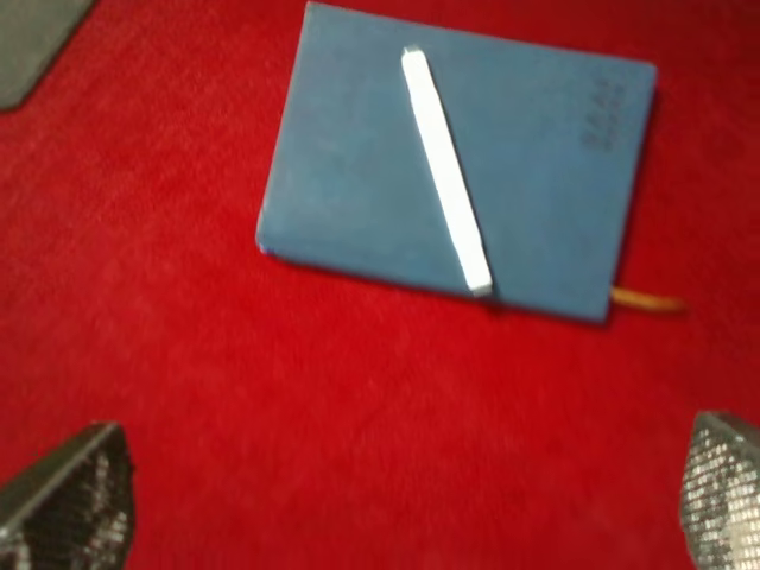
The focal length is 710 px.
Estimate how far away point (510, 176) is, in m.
0.425
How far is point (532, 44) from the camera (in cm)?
45.4
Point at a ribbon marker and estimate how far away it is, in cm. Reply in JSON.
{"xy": [647, 302], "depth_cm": 42.6}
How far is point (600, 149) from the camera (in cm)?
42.4
